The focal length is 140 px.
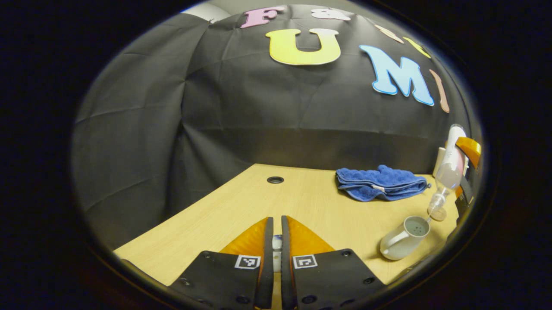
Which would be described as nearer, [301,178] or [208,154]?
[301,178]

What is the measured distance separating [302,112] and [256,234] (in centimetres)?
49.2

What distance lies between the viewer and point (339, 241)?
0.181 m

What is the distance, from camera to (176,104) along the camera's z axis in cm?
51.1

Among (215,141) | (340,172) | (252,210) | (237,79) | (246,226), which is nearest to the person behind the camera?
(246,226)

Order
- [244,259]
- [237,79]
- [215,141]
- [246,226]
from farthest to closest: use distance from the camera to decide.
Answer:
1. [215,141]
2. [237,79]
3. [246,226]
4. [244,259]

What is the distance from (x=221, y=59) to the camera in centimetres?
46.2

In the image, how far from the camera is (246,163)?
652 millimetres

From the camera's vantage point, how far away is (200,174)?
0.666 metres

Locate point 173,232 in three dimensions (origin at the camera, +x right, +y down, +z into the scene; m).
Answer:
(-0.191, 0.157, 0.163)

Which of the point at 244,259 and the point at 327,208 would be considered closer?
the point at 244,259

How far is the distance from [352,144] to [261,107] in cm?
39.7

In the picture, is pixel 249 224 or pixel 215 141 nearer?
pixel 249 224

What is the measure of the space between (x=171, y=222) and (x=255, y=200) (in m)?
0.218

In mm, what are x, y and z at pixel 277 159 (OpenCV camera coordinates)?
(5, 11, 599)

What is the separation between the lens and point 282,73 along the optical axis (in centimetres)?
45.6

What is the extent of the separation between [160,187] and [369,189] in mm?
829

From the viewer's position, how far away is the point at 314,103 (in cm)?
47.2

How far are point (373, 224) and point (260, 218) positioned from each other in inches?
9.68

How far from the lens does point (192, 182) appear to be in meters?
0.663

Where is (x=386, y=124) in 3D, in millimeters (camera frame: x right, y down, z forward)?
(429, -147, 395)

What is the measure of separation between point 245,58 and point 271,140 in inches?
17.85

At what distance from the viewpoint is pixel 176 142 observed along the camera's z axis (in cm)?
56.5
